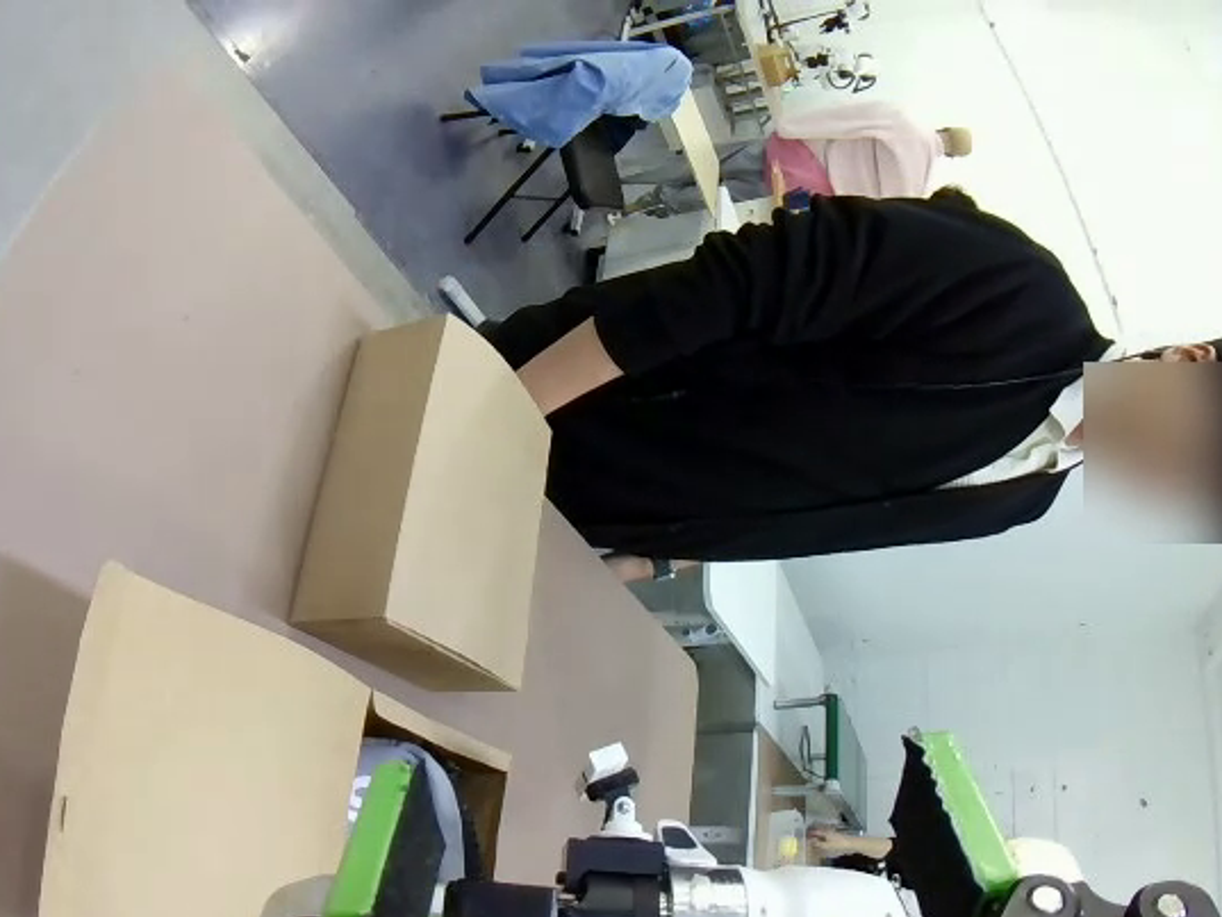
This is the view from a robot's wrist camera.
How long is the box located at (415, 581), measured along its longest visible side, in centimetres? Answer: 27.0 centimetres.
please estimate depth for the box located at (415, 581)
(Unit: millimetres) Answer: 532 millimetres.
